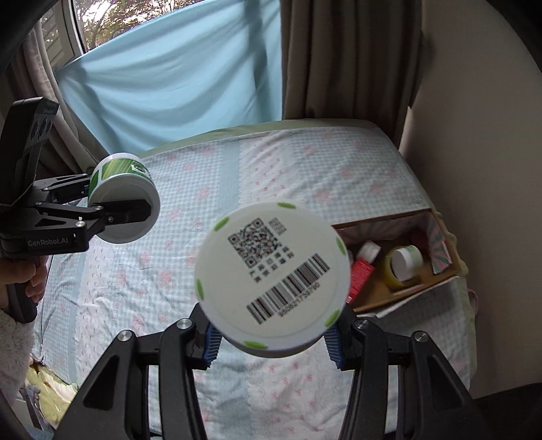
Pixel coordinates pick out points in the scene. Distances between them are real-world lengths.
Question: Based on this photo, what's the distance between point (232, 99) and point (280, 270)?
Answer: 106.3 centimeters

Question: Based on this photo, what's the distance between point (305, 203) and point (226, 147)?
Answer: 38.1 centimeters

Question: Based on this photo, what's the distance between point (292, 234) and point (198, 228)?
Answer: 51.5 centimeters

